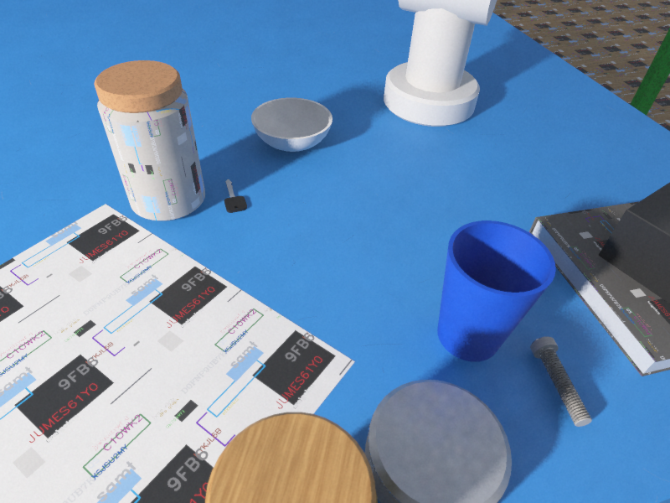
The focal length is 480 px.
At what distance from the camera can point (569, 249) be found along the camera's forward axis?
426 millimetres

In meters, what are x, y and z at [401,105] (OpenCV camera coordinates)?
(0.083, -0.183, 0.600)

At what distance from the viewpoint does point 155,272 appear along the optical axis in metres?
0.413

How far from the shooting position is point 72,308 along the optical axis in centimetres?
38.2

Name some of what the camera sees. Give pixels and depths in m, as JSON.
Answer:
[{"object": "can", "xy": [437, 446], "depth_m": 0.281}, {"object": "key", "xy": [234, 200], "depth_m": 0.481}, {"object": "bowl", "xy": [291, 123], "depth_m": 0.583}, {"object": "jar", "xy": [152, 137], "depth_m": 0.391}]

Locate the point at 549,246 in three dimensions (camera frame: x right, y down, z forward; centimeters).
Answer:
(20.0, -0.5, 44.6)

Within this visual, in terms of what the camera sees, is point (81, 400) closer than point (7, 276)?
Yes

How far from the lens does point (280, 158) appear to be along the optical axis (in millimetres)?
542

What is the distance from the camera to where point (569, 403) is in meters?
0.330

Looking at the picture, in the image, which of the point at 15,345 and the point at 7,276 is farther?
the point at 7,276

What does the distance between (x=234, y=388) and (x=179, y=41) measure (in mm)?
621

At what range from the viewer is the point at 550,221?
452 millimetres

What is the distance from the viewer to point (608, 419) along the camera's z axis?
0.336 m

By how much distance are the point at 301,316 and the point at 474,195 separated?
241mm

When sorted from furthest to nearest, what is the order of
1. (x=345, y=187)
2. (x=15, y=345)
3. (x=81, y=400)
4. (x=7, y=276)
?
(x=345, y=187)
(x=7, y=276)
(x=15, y=345)
(x=81, y=400)

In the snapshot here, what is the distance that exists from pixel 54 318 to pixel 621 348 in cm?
44.7

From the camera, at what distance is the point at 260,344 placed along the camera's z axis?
366 mm

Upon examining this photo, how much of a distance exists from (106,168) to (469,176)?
396mm
